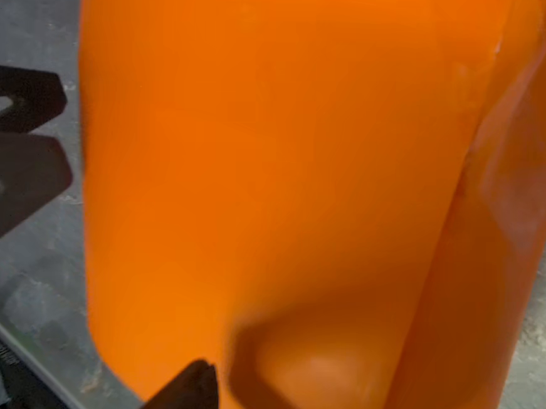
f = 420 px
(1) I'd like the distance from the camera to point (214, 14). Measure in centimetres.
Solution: Seen from the camera, point (214, 14) lies at a depth of 9.6 cm.
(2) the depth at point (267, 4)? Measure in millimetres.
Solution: Relative to the camera, point (267, 4) sits at a depth of 85 mm.
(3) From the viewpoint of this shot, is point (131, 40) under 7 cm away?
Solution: No.
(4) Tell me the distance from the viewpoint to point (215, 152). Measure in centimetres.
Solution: Along the camera's viewing axis, point (215, 152) is 10.5 cm out.
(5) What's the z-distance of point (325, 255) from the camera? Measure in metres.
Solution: Point (325, 255) sits 0.091 m from the camera.
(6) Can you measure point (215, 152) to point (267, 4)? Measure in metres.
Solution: The Euclidean distance from point (215, 152) to point (267, 4) measures 0.035 m.
